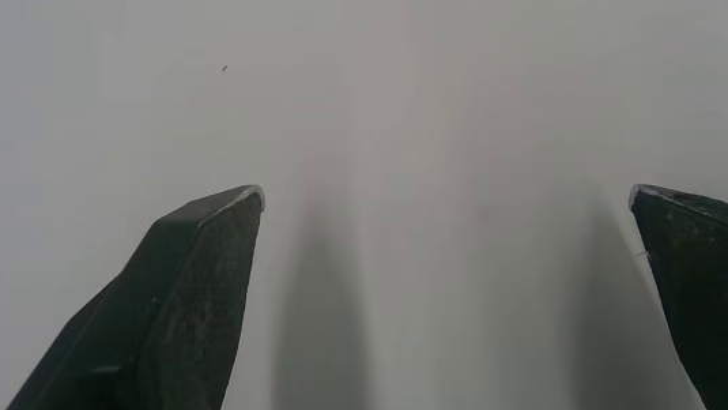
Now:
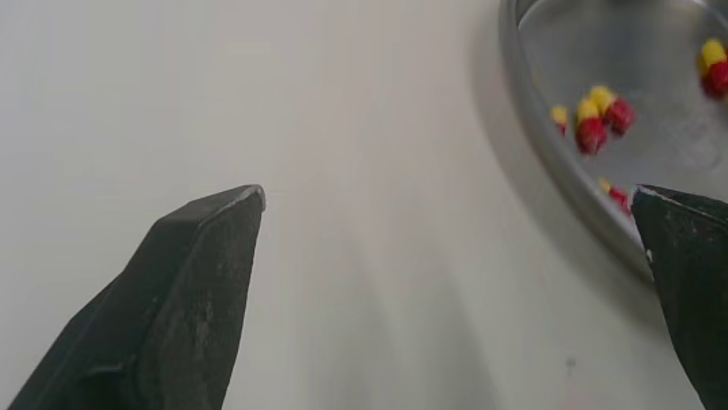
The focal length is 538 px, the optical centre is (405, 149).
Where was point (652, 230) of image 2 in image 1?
on the gripper
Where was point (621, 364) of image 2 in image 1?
out of view
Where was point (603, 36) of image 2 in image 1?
out of view
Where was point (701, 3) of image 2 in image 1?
out of view
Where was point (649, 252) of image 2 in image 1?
on the gripper
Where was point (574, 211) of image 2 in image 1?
out of view
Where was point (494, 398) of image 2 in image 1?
out of view
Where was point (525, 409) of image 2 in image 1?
out of view
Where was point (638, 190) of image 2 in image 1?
on the gripper
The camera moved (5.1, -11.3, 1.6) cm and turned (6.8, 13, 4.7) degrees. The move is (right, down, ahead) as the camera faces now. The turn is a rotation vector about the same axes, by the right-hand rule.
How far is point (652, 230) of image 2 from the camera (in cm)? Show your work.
In image 1: it moves with the camera, so can't triangulate
Depth by eye ≈ 9.4 cm
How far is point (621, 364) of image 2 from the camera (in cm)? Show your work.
In image 1: out of view, so can't triangulate
Depth by eye ≈ 13.7 cm
